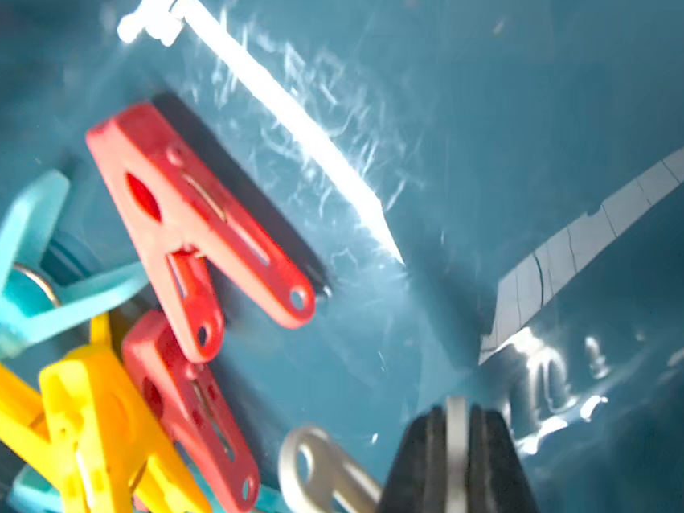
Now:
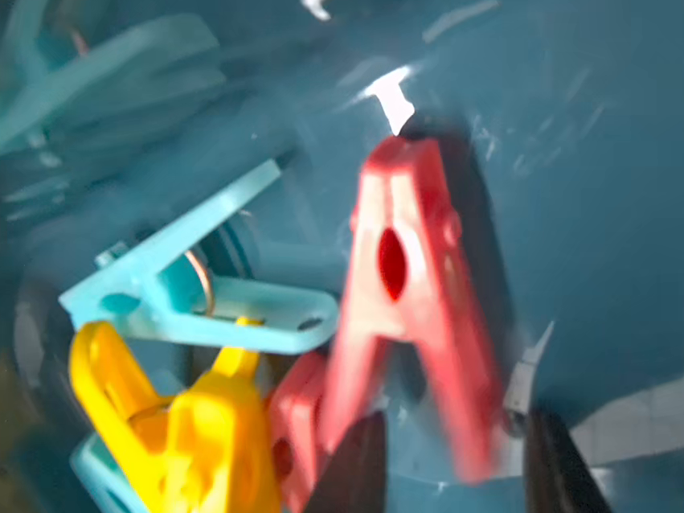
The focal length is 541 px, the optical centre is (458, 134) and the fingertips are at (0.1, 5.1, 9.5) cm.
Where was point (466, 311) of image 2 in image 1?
[220, 208]
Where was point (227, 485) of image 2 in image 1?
[95, 417]
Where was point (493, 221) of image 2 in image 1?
[223, 145]
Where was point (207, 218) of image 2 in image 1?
[14, 229]
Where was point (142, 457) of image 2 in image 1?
[47, 449]
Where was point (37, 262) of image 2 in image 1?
out of view
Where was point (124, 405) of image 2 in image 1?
[19, 413]
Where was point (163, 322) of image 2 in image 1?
[21, 330]
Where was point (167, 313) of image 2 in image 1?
[21, 321]
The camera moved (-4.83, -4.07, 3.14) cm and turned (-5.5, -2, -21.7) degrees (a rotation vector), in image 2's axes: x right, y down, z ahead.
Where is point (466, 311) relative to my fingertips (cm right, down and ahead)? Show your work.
Match in image 1: (220, 208)
Lens distortion: small
Without the rotation = (220, 208) rotated by (5.5, 2, 21.7) degrees = (241, 68)
Disparity in y = 68 − 311 = -243 px
Pixels from centre = 68 − 134 = -66 px
Depth = (focal length × move down − pixels from centre × move ahead) ÷ disparity = (541 × (-4.07) − (-66) × 3.14) ÷ (-243) = (-2201.87 − (-207.24)) ÷ (-243) = -1994.63 ÷ (-243) = 8.2 cm
Right of the camera ≈ 0.1 cm
Down from the camera ≈ 2.5 cm
Offset = (right, down, depth) − fingertips = (0.1, 2.5, 8.2) − (0.1, 5.1, 9.5) = (0.0, -2.6, -1.3) cm
Would closing now pinch that exact spot? no
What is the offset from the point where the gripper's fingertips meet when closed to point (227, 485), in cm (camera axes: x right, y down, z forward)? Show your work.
Match in image 1: (95, 417)
Lens distortion: small
Without the rotation = (95, 417) rotated by (5.5, 2, 21.7) degrees = (68, 210)
Disparity in y = 210 − 485 = -275 px
Pixels from centre = 210 − 134 = 76 px
Depth = (focal length × move down − pixels from centre × move ahead) ÷ disparity = (541 × (-4.07) − 76 × 3.14) ÷ (-275) = (-2201.87 − 238.64) ÷ (-275) = -2440.51 ÷ (-275) = 8.9 cm
Right of the camera ≈ -3.8 cm
Down from the camera ≈ 5.4 cm
Offset = (right, down, depth) − fingertips = (-3.8, 5.4, 8.9) − (0.1, 5.1, 9.5) = (-3.9, 0.3, -0.6) cm
Would closing now pinch that exact spot? maybe
